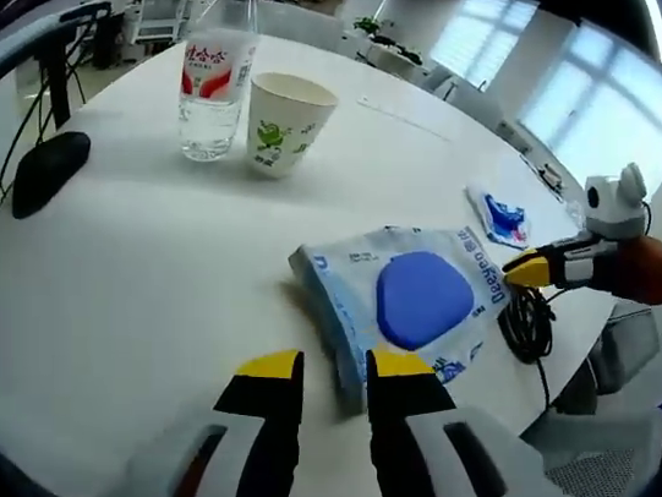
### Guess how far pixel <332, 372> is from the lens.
It's roughly 14.0 cm from the lens.

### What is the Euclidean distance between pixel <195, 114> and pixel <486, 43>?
Somewhere around 406.1 cm.

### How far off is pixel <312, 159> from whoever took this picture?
I'd estimate 26.3 cm.

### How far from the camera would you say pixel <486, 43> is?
Maybe 221.0 cm.

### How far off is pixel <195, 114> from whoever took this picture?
The depth is 16.5 cm.

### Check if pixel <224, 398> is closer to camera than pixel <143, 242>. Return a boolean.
True

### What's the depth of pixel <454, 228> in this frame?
28.8 cm from the camera.

